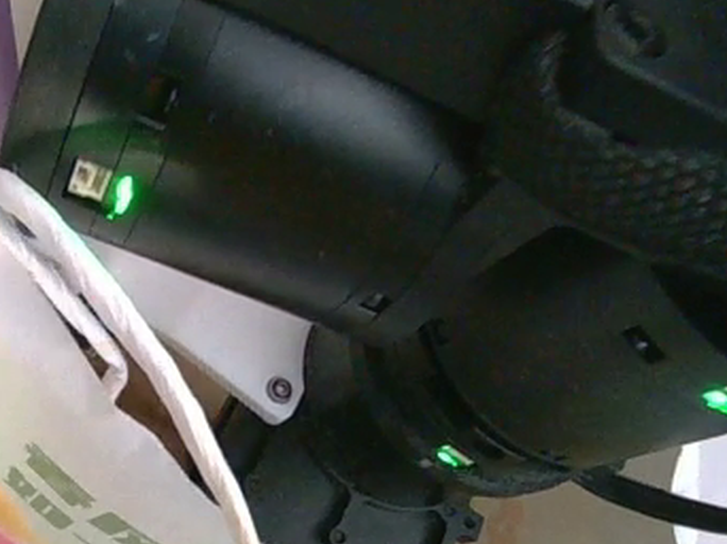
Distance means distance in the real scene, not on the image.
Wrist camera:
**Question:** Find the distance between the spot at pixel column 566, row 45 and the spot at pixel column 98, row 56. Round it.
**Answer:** About 5 centimeters

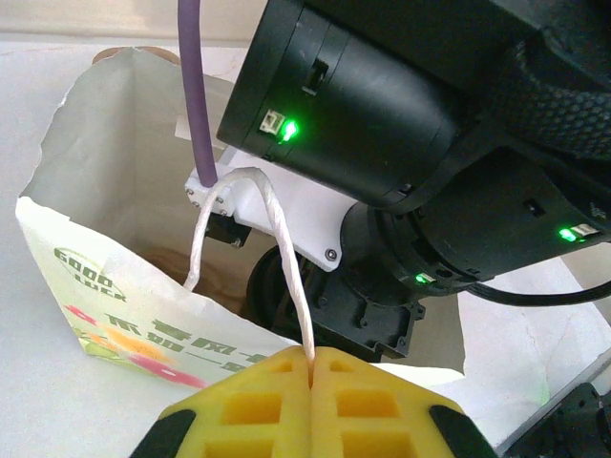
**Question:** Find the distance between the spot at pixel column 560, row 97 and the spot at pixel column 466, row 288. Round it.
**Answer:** About 10 centimeters

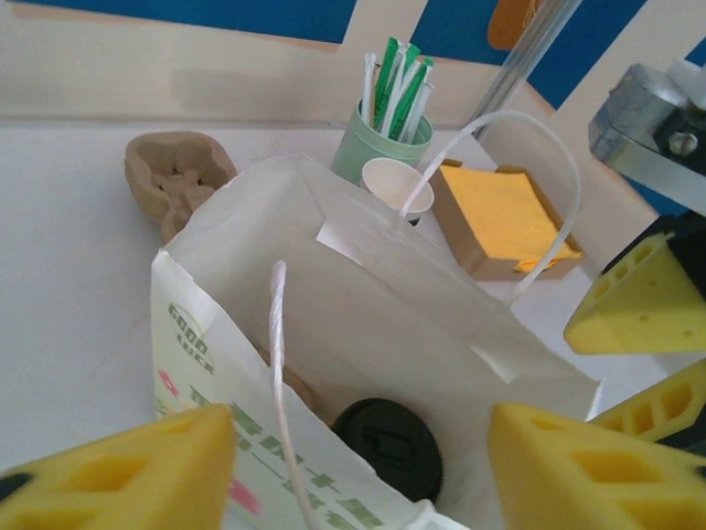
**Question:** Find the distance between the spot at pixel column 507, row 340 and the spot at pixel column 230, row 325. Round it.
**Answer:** About 15 centimeters

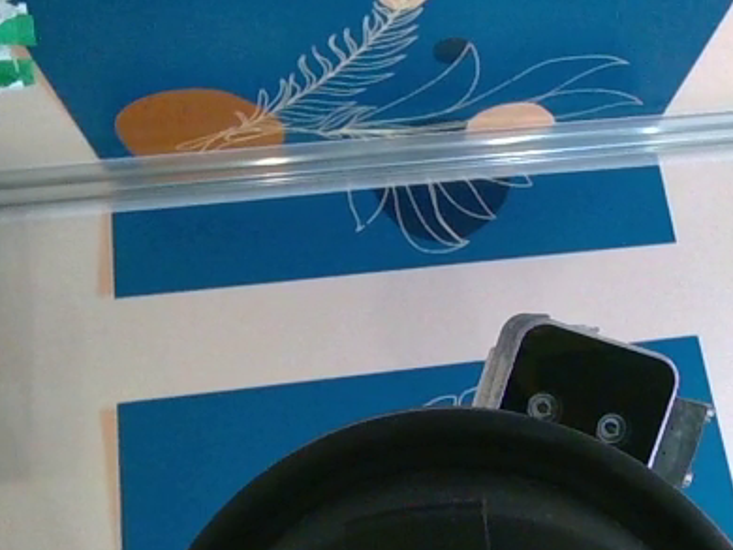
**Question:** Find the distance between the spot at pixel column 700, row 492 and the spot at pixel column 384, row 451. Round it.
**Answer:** About 73 centimeters

